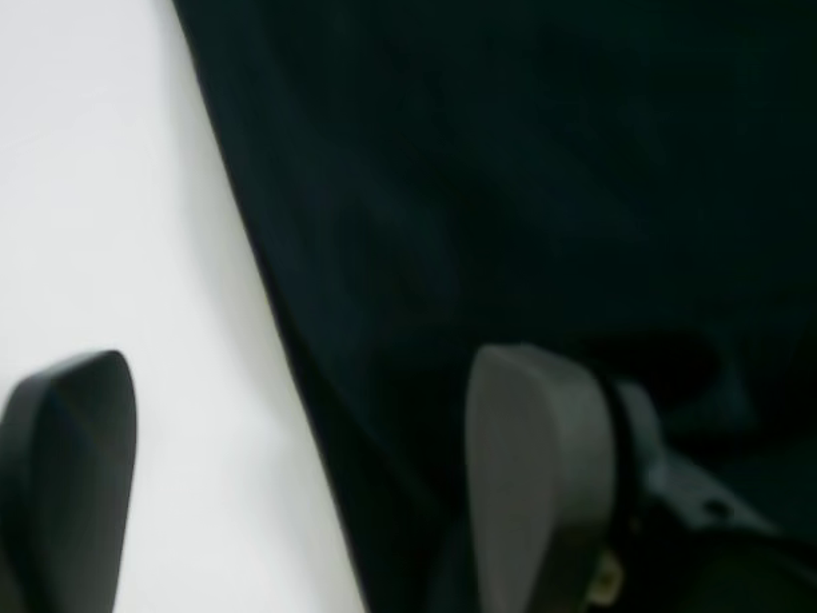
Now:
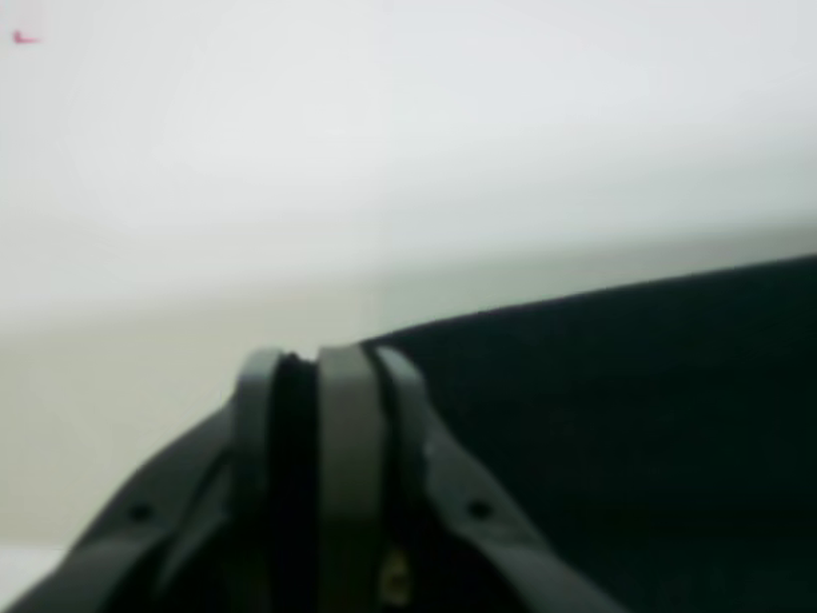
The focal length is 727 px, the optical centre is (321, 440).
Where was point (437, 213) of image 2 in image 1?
out of view
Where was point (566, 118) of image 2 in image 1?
out of view
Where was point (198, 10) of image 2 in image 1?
out of view
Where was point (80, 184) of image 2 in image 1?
out of view
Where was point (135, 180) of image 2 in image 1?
out of view
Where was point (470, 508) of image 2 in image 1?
on the gripper
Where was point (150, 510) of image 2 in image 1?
on the gripper
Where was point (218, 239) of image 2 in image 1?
out of view
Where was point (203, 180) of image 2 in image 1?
out of view
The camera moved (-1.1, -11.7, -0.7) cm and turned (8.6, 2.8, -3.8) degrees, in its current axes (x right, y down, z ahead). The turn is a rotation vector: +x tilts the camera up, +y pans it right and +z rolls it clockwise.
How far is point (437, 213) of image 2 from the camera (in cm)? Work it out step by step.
In image 1: out of view, so can't triangulate
Depth ≈ 21.0 cm
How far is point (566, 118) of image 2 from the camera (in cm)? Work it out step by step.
In image 1: out of view, so can't triangulate
Depth ≈ 20.6 cm
